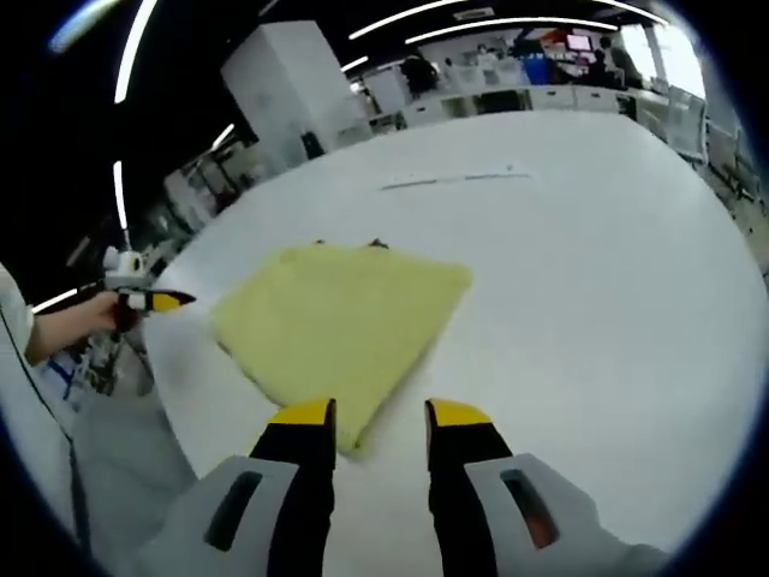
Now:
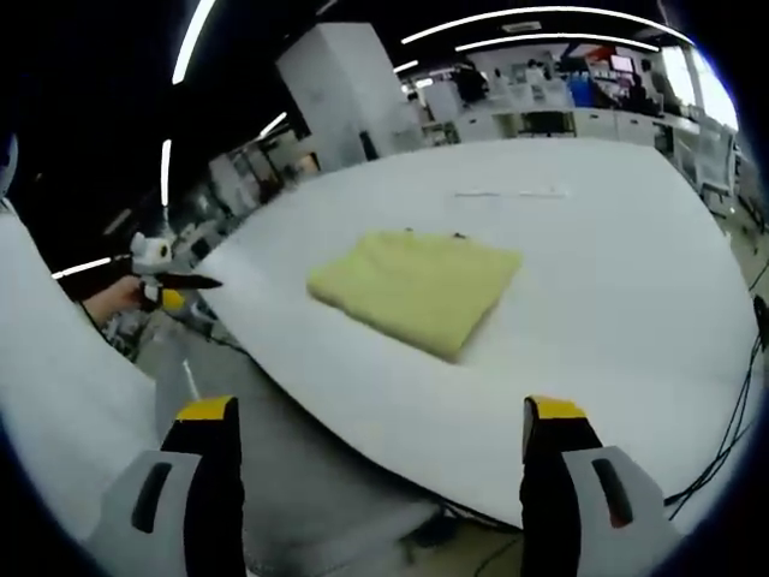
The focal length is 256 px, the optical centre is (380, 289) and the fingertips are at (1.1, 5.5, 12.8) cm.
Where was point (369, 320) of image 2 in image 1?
[255, 379]
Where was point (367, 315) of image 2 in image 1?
[251, 373]
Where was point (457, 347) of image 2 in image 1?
[361, 430]
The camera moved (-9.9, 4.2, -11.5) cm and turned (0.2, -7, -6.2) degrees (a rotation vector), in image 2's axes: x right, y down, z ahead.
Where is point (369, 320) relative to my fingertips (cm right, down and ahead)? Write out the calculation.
Match in image 1: (255, 379)
Lens distortion: too large to triangulate
Estimated depth ≈ 37.2 cm
Right of the camera = (x − centre x) × depth ÷ focal length = (369 − 380) × 37.2 ÷ 256 = -1.6 cm
Down from the camera = (y − centre y) × depth ÷ focal length = (320 − 289) × 37.2 ÷ 256 = 4.5 cm
From the fingertips = (right, down, depth) − fingertips = (-1.6, 4.5, 37.2) − (1.1, 5.5, 12.8) = (-2.7, -1.0, 24.4) cm
Between the fingers? no
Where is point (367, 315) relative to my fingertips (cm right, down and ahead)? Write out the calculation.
Match in image 1: (251, 373)
Lens distortion: too large to triangulate
Estimated depth ≈ 37.7 cm
Right of the camera = (x − centre x) × depth ÷ focal length = (367 − 380) × 37.7 ÷ 256 = -1.9 cm
Down from the camera = (y − centre y) × depth ÷ focal length = (315 − 289) × 37.7 ÷ 256 = 3.8 cm
From the fingertips = (right, down, depth) − fingertips = (-1.9, 3.8, 37.7) − (1.1, 5.5, 12.8) = (-3.0, -1.7, 24.9) cm
Between the fingers? no
